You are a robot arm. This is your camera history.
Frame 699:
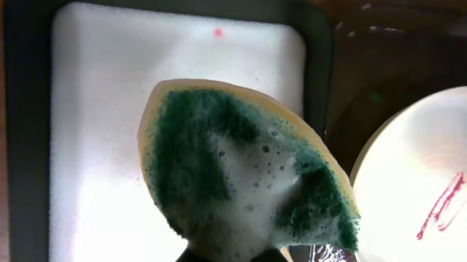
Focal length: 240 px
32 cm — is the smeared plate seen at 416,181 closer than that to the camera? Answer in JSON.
{"estimate": true}
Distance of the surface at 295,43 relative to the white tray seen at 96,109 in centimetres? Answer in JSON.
{"estimate_cm": 14.6}
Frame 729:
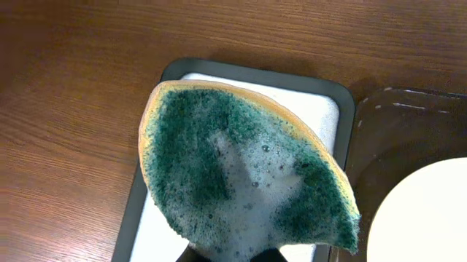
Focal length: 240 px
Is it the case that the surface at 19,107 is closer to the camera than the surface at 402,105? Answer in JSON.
{"estimate": false}
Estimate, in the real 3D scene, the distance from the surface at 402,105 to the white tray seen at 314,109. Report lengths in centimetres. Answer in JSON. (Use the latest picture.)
{"estimate_cm": 9.2}
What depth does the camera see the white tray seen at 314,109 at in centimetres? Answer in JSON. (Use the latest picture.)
{"estimate_cm": 23.8}
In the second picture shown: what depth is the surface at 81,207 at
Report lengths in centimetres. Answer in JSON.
{"estimate_cm": 27.2}
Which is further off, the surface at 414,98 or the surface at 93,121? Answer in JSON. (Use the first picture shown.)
{"estimate": "surface at 414,98"}
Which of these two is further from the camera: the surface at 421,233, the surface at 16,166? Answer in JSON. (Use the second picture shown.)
{"estimate": "surface at 16,166"}
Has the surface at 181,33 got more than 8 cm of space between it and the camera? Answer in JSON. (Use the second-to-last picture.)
{"estimate": true}
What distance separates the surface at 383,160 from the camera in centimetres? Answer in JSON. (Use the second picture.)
{"estimate_cm": 23.5}
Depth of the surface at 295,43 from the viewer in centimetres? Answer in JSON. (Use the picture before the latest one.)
{"estimate_cm": 16.6}
